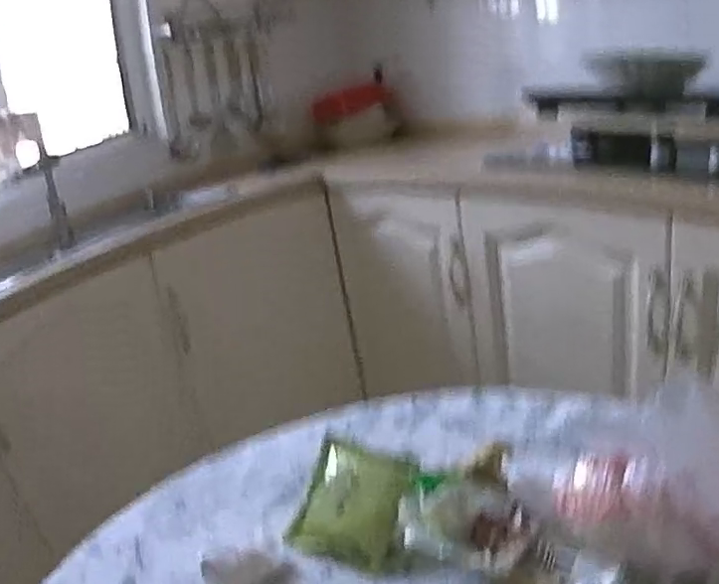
Operator: So how far away from us is the spot at (684, 440) in this picture?
(a) 0.37 m
(b) 0.24 m
(c) 0.59 m
Robot: b
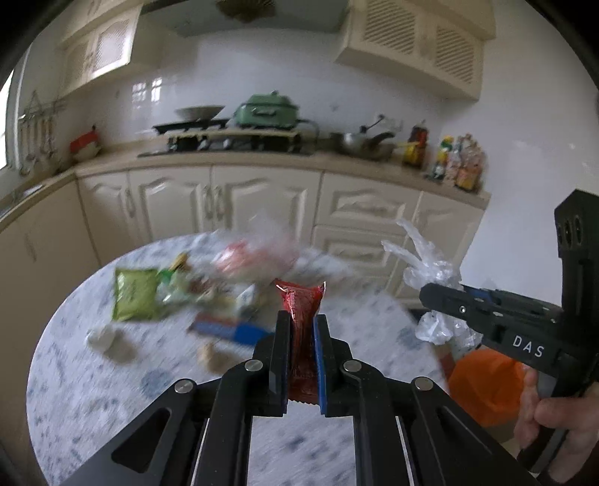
Operator: So how far away from us is the spot at (418, 220) in this picture?
(a) 0.93 m
(b) 0.61 m
Robot: a
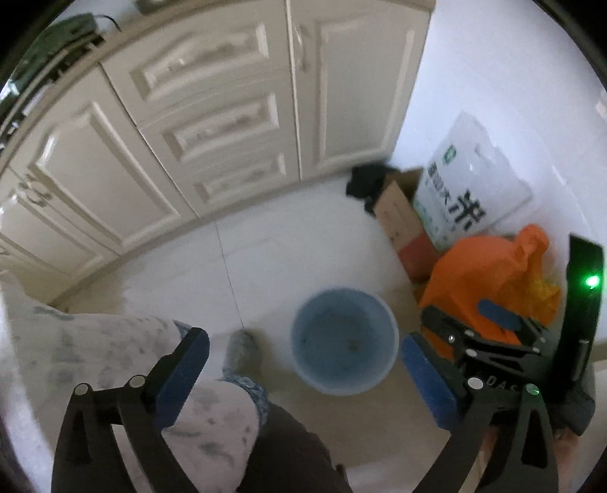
Operator: So how far away from us is the spot at (127, 122) in this picture?
(a) 0.12 m
(b) 0.35 m
(c) 0.20 m
Robot: b
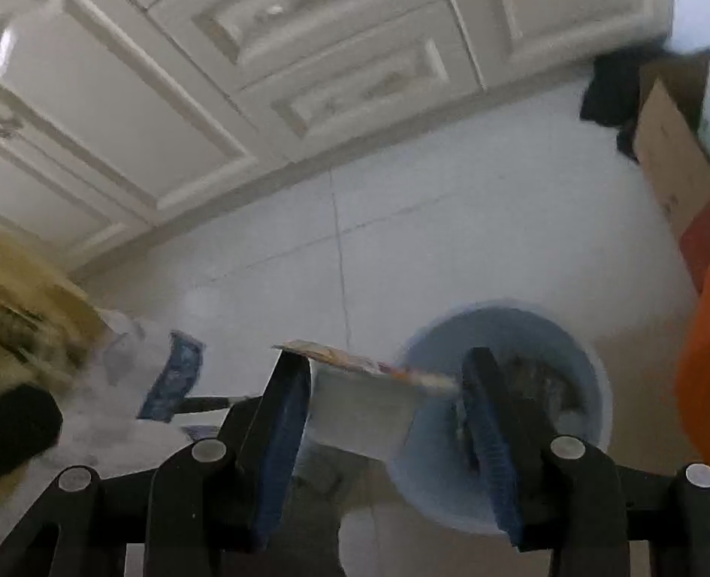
Operator: So how far away from us is the spot at (681, 35) in this picture?
(a) 0.27 m
(b) 0.13 m
(c) 0.59 m
(d) 1.27 m
Robot: c
